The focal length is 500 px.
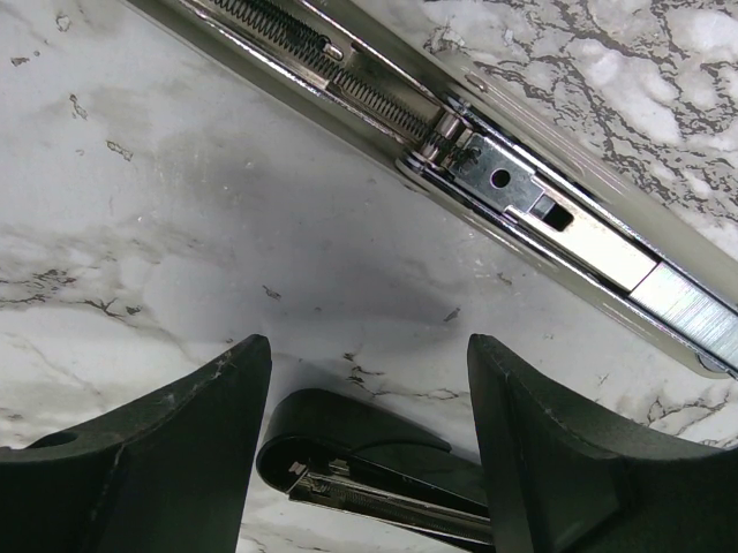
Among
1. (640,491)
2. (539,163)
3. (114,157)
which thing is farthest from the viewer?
(114,157)

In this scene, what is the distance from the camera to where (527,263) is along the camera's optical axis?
0.15 meters

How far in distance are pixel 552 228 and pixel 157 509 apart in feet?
0.32

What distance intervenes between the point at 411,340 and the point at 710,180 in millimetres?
100

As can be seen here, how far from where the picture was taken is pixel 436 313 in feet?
0.51

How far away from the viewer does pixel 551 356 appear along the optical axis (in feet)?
0.55

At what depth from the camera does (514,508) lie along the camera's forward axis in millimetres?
95

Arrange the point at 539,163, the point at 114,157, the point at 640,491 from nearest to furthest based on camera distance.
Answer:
the point at 640,491
the point at 539,163
the point at 114,157

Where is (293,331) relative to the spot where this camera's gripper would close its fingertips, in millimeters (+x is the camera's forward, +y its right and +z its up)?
(7, -24, 4)

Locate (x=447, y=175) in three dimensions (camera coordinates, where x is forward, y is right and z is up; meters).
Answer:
(0.107, 0.017, 0.022)

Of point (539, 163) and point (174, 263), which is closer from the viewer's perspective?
point (539, 163)

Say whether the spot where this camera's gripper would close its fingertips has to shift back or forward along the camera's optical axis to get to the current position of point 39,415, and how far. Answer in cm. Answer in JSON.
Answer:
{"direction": "forward", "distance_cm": 1.9}

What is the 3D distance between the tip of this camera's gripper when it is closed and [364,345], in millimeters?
12

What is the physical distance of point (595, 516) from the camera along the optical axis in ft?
0.19

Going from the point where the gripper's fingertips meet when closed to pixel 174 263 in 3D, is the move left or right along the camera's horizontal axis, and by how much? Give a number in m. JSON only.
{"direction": "left", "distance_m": 0.055}

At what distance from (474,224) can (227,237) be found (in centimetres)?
6.8

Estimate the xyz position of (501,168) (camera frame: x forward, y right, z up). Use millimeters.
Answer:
(108, 29, 23)

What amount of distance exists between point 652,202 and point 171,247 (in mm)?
137

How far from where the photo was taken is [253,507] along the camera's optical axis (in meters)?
0.20

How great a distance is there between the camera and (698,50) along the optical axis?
0.12 m

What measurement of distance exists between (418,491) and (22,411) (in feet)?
0.43

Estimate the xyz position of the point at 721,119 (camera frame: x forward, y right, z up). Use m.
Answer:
(0.129, 0.095, 0.042)

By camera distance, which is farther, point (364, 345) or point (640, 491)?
point (364, 345)

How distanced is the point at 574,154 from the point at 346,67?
6.8 centimetres

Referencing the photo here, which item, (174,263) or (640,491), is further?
(174,263)

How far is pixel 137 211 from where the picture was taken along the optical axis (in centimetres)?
13.5

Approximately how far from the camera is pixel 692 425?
7.45 inches
